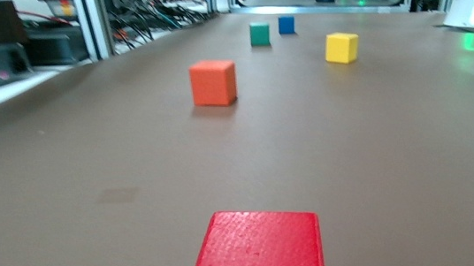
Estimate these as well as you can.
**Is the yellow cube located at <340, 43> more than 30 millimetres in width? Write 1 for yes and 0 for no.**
1

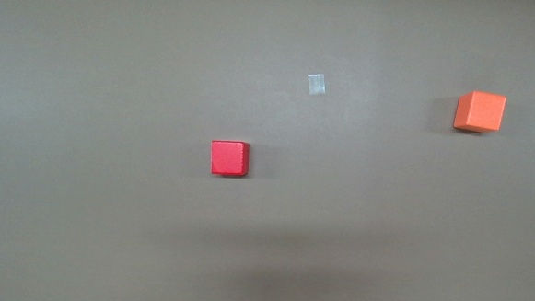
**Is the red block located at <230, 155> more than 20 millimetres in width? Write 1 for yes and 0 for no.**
1

